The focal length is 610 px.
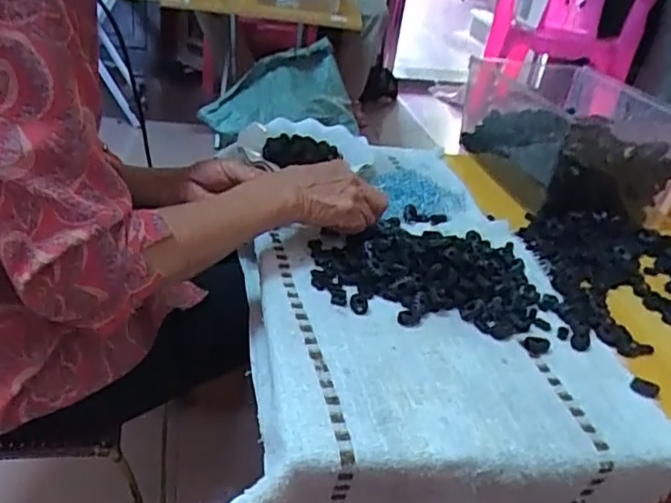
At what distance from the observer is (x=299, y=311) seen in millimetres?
566

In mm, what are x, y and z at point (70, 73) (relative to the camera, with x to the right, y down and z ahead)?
(-189, -127, 424)

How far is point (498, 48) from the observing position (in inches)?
84.04

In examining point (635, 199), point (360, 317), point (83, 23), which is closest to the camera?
point (83, 23)

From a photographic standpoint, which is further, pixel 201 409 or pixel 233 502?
pixel 201 409

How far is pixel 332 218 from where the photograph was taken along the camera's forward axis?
24.26 inches

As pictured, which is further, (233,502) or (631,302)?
(631,302)

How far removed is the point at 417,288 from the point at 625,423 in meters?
0.206

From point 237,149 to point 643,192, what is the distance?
0.547 meters

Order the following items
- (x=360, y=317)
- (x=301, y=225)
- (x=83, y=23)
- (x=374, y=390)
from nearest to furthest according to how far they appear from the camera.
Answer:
(x=83, y=23), (x=374, y=390), (x=360, y=317), (x=301, y=225)

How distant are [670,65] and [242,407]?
2.019 metres

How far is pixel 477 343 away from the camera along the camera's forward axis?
0.563 m

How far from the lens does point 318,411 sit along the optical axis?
0.465 metres

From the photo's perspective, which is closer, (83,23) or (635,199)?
(83,23)

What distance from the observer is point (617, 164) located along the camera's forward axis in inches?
31.98

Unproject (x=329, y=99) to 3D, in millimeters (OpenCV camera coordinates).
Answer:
(-14, -334, 1346)

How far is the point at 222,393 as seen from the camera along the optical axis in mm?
1038

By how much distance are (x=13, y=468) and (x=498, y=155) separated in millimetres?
809

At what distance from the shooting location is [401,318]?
57.6 centimetres

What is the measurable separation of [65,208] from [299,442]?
24.1cm

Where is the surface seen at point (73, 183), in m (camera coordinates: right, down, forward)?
(-0.193, -0.050, 0.438)

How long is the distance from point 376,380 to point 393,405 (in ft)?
0.091

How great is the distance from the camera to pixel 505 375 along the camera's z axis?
53.1 cm
